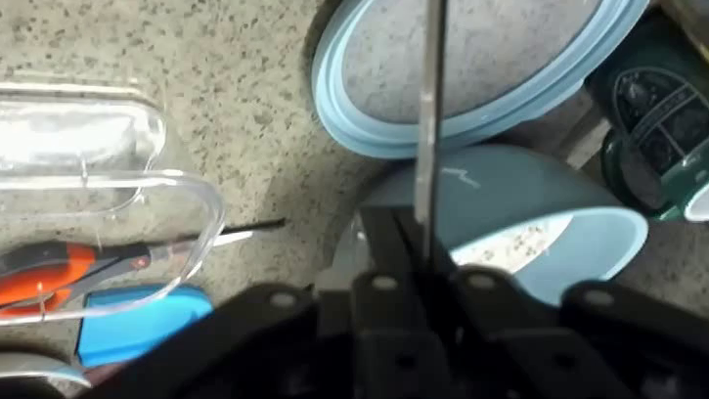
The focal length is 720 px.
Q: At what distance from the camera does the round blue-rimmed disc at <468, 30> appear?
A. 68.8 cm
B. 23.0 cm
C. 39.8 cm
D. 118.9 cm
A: C.
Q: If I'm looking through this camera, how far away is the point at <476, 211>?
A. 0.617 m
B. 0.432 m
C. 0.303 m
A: B.
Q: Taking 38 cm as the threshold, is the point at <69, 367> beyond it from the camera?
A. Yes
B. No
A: A.
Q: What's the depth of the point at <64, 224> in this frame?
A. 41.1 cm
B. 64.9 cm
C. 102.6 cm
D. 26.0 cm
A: A.
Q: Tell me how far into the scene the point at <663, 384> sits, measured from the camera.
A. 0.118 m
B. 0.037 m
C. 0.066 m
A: A.
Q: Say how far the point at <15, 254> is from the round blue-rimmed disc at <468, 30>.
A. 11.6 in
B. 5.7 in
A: A.
